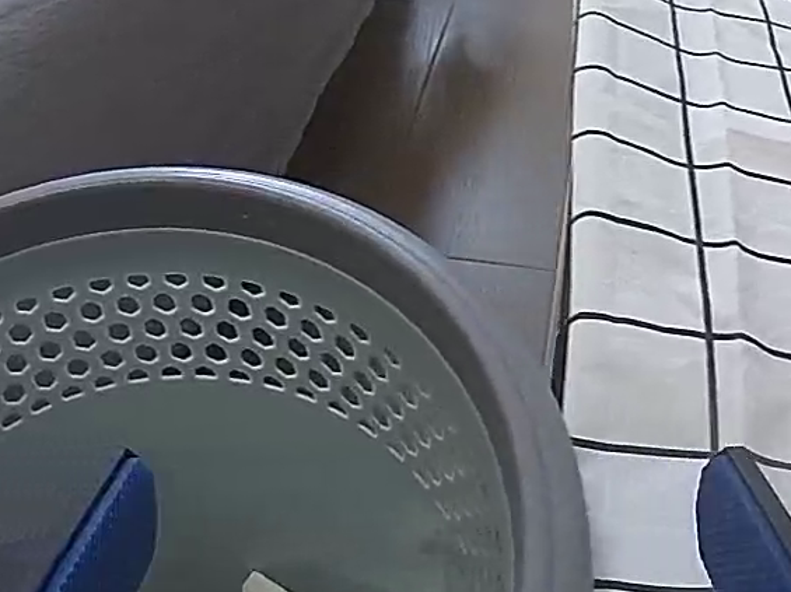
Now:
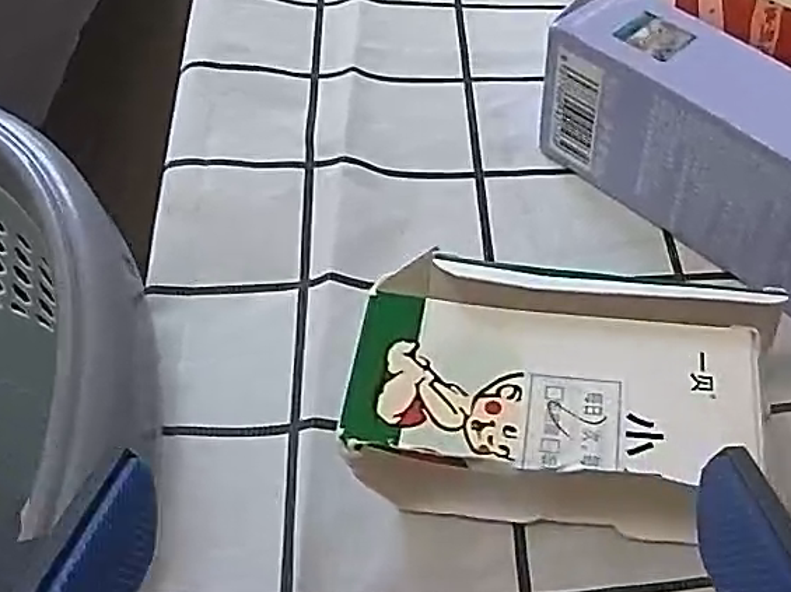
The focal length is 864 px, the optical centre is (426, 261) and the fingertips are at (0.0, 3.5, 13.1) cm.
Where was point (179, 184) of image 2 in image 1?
[590, 337]
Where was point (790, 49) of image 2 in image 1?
out of view
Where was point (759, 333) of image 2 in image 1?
out of view
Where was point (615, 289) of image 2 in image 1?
out of view
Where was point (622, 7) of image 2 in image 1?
out of view
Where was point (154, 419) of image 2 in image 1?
[593, 573]
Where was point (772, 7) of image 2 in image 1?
out of view
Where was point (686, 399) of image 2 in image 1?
out of view
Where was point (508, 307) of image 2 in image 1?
out of view
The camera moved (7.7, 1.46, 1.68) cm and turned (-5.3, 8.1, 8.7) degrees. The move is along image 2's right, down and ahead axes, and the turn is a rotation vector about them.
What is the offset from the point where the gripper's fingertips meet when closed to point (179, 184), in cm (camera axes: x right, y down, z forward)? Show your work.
In image 1: (590, 337)
Lens distortion: small
Without the rotation = (590, 337) rotated by (5.3, -8.1, -8.7) degrees = (469, 240)
Shift in x = 469 − 179 = 290 px
Pixels from centre = 469 − 426 = 43 px
Depth = (focal length × move right − pixels from centre × move ahead) ÷ shift = (864 × 7.7 − 43 × 1.68) ÷ 290 = (6652.8 − 72.24) ÷ 290 = 6580.56 ÷ 290 = 22.7 cm
Right of the camera ≈ -6.7 cm
Down from the camera ≈ -2.1 cm
Offset = (right, down, depth) − fingertips = (-6.7, -2.1, 22.7) − (0.0, 3.5, 13.1) = (-6.7, -5.6, 9.6) cm
Between the fingers? no
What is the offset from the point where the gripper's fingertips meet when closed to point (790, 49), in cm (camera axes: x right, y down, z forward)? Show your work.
In image 1: out of view, so can't triangulate
Depth by eye ≈ 20.4 cm
Right of the camera ≈ 9.4 cm
Down from the camera ≈ -5.5 cm
Offset = (right, down, depth) − fingertips = (9.4, -5.5, 20.4) − (0.0, 3.5, 13.1) = (9.4, -9.0, 7.3) cm
Between the fingers? no
